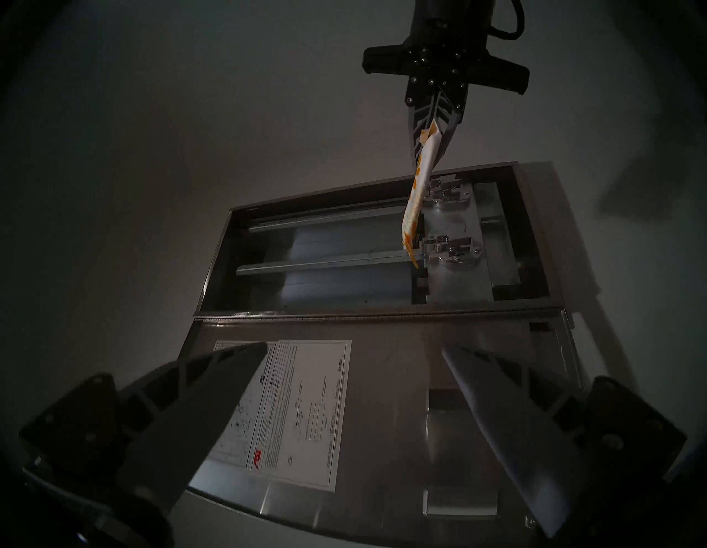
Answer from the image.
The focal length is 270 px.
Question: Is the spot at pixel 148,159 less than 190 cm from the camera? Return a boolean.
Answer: true

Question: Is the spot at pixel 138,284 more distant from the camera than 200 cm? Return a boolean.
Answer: false

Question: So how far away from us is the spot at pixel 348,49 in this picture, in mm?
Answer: Looking through the camera, the spot at pixel 348,49 is about 561 mm away.

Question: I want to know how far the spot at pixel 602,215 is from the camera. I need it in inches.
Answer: The z-distance from the camera to the spot at pixel 602,215 is 16.9 in.

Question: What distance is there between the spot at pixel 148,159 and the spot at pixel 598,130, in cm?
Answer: The 3D distance between the spot at pixel 148,159 and the spot at pixel 598,130 comes to 135.4 cm.

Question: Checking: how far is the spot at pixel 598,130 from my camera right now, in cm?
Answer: The spot at pixel 598,130 sits 51.3 cm from the camera.

